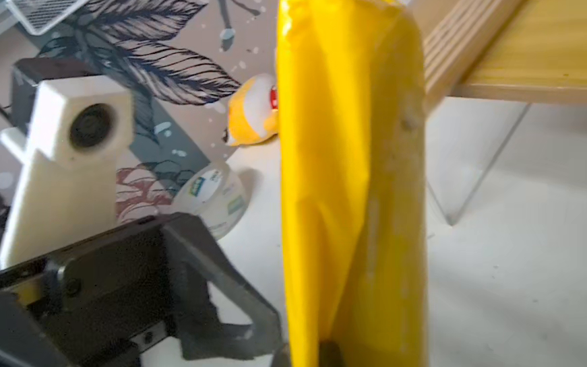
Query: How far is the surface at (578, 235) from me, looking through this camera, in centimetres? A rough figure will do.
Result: Its depth is about 35 cm.
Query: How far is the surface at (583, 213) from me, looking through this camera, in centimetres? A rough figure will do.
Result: Its depth is about 35 cm.
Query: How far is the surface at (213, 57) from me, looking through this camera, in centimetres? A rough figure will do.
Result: Its depth is about 80 cm.
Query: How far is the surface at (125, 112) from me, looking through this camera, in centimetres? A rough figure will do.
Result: Its depth is about 21 cm.
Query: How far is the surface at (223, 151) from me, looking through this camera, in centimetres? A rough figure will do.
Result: Its depth is about 84 cm.
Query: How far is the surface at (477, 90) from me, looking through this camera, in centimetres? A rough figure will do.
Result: Its depth is about 27 cm.
